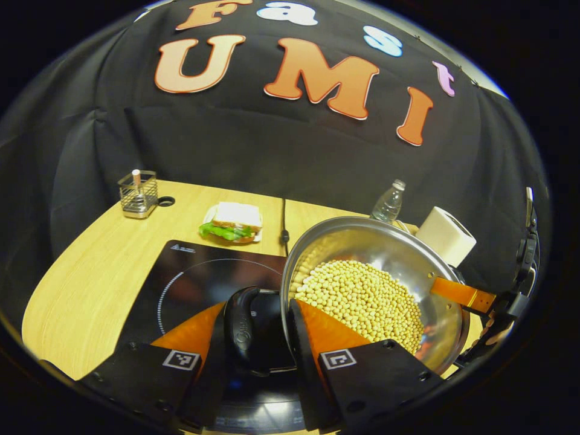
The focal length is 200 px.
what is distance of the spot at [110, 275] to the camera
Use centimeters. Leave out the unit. 21.4
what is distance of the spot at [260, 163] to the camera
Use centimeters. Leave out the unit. 65.4
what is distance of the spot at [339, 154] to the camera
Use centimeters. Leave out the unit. 66.5
